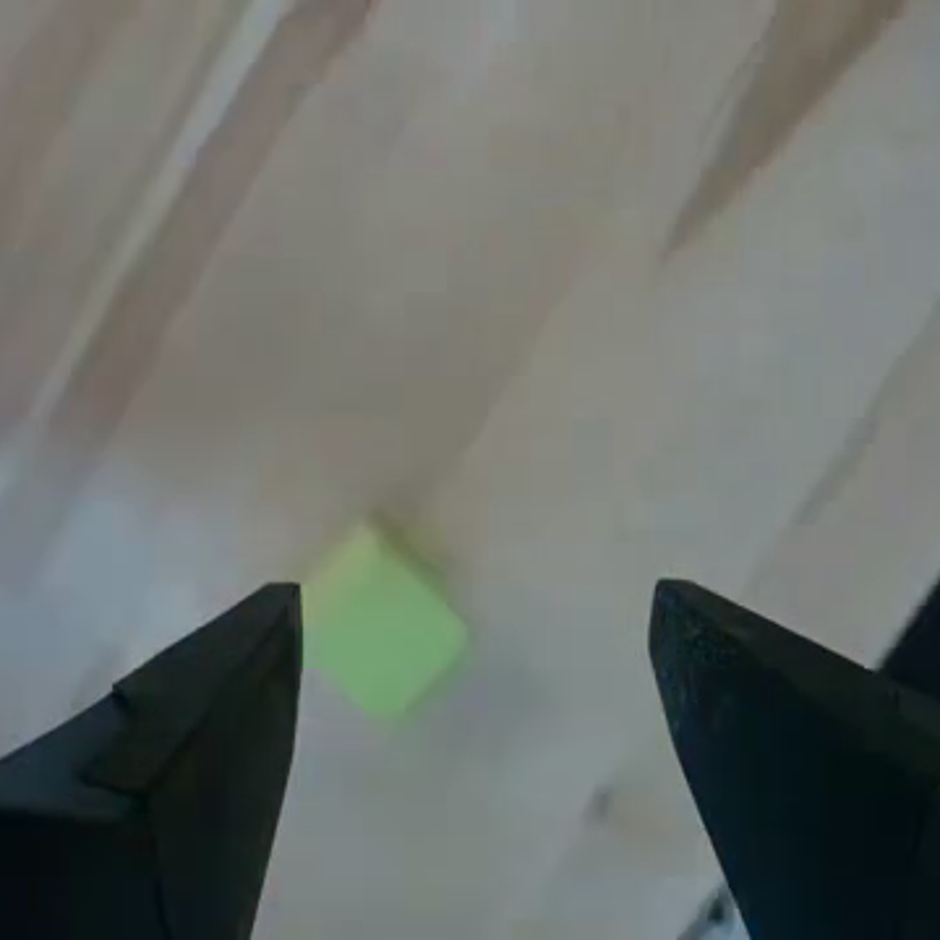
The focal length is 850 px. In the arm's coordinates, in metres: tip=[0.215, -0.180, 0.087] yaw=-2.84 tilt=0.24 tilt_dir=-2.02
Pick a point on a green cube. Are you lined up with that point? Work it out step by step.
Green cube: pixel (385, 627)
Where the gripper would land: (385, 481)
Gap right in the picture: about 0.000 m
Gap up in the picture: about -0.039 m
Picture right, in the arm's axes = (cos(yaw), sin(yaw)) = (cos(-2.84), sin(-2.84)) = (-0.955, -0.297)
Picture up, in the arm's axes = (-sin(yaw), cos(yaw)) = (0.297, -0.955)
Move = gap right * picture right + gap up * picture up = 0.000 * (-0.955, -0.297) + (-0.039) * (0.297, -0.955) = (-0.012, 0.037) m
Goal = tip + move = (0.215, -0.180) + (-0.012, 0.037) = (0.203, -0.143) m
Distance to move = sqrt((-0.012)^2 + 0.037^2) = 0.039 m
Lined up (within 0.02 m)? 0.039 >= 0.02, so no
